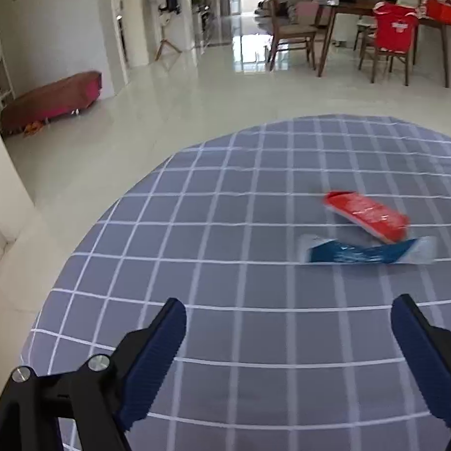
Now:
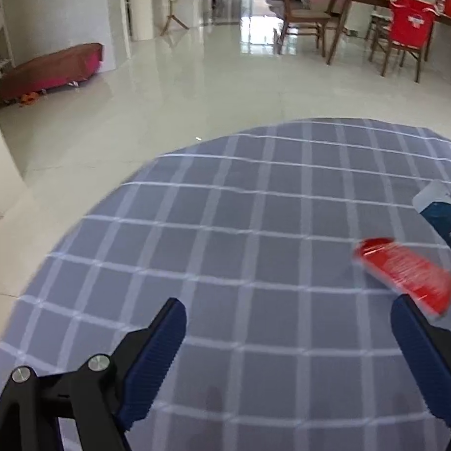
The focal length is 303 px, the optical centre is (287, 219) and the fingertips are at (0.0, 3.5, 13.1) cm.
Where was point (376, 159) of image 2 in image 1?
[345, 142]
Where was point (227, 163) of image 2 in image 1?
[229, 153]
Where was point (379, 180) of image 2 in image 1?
[347, 157]
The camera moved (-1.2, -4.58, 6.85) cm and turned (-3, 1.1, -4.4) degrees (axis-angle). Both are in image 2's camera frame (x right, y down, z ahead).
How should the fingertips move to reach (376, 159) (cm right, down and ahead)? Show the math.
Same point in image 1: (345, 142)
Lens distortion: small
Without the rotation = (345, 142) rotated by (3, -1.1, 4.4) degrees = (346, 130)
Parallax in x = 346 − 376 = -30 px
Pixels from centre = 346 − 287 = 59 px
Depth = (focal length × move right − pixels from centre × move ahead) ÷ parallax = (303 × (-1.2) − 59 × 6.85) ÷ (-30) = (-363.6 − 404.15) ÷ (-30) = -767.75 ÷ (-30) = 25.6 cm
Right of the camera ≈ 7.9 cm
Down from the camera ≈ -5.3 cm
Offset = (right, down, depth) − fingertips = (7.9, -5.3, 25.6) − (0.0, 3.5, 13.1) = (7.9, -8.8, 12.5) cm
If I closed now, would that point be between the fingertips? no
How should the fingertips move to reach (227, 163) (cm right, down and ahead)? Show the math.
Same point in image 1: (229, 153)
Lens distortion: small
Without the rotation = (229, 153) rotated by (3, -1.1, 4.4) degrees = (228, 131)
Parallax in y = 131 − 163 = -32 px
Pixels from centre = 131 − 219 = -88 px
Depth = (focal length × move down − pixels from centre × move ahead) ÷ parallax = (303 × (-4.58) − (-88) × 6.85) ÷ (-32) = (-1387.74 − (-602.8)) ÷ (-32) = -784.94 ÷ (-32) = 24.5 cm
Right of the camera ≈ -5.0 cm
Down from the camera ≈ -4.7 cm
Offset = (right, down, depth) − fingertips = (-5.0, -4.7, 24.5) − (0.0, 3.5, 13.1) = (-5.0, -8.2, 11.4) cm
If I closed now, would that point be between the fingertips? no
